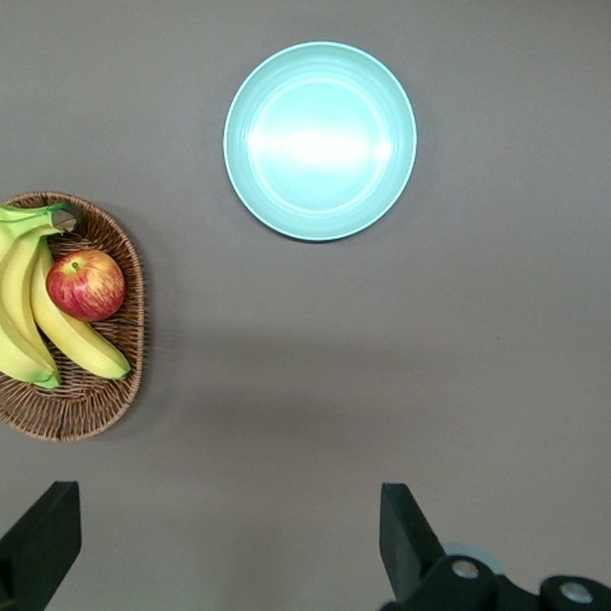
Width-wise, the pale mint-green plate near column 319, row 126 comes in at 19.9 cm.
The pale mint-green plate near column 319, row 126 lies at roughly 53.7 cm from the camera.
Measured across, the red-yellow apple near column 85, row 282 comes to 7.2 cm.
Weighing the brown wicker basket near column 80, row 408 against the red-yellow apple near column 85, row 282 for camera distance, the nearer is the red-yellow apple.
